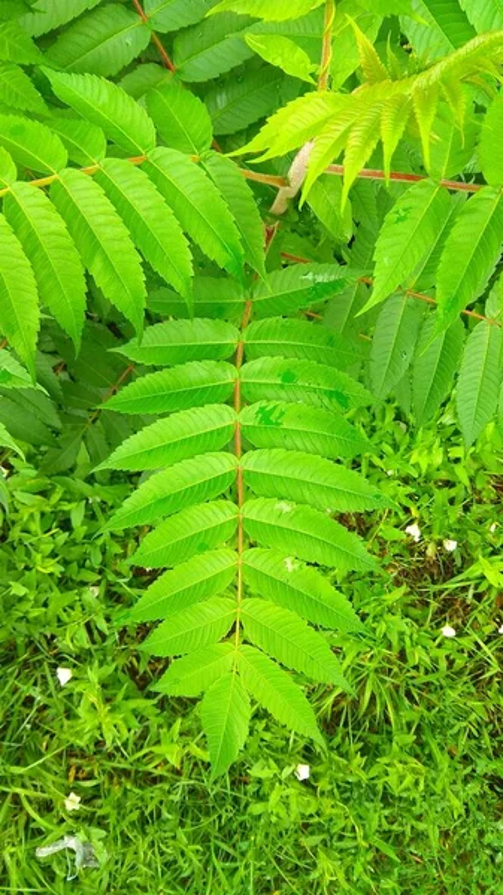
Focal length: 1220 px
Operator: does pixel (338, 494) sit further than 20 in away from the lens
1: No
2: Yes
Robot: 2
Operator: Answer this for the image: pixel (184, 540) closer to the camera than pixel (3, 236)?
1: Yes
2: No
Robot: 2
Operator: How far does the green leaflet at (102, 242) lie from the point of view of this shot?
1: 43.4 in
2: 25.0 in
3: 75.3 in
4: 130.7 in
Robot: 2
